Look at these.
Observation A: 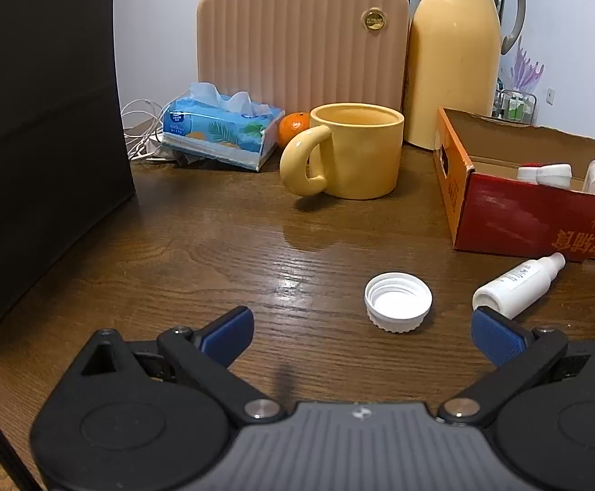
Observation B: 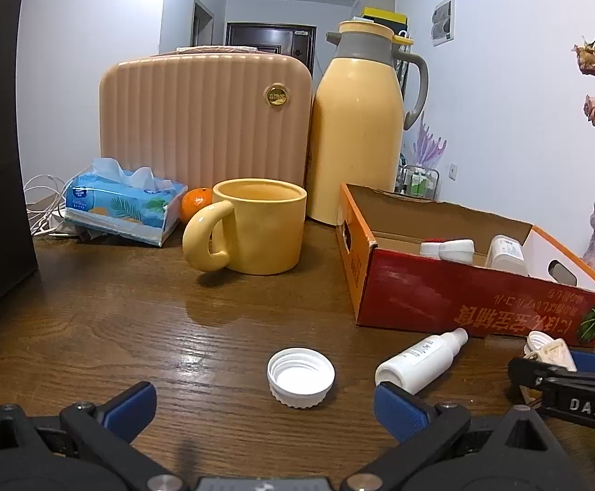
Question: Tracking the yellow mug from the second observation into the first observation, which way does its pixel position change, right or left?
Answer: right

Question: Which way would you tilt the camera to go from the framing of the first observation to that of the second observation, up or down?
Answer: up

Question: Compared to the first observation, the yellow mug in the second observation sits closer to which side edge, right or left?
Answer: left

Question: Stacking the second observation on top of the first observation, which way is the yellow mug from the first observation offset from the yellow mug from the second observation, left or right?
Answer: right

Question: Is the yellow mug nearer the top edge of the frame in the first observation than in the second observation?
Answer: yes

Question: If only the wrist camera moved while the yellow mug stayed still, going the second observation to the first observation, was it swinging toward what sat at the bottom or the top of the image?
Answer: the bottom

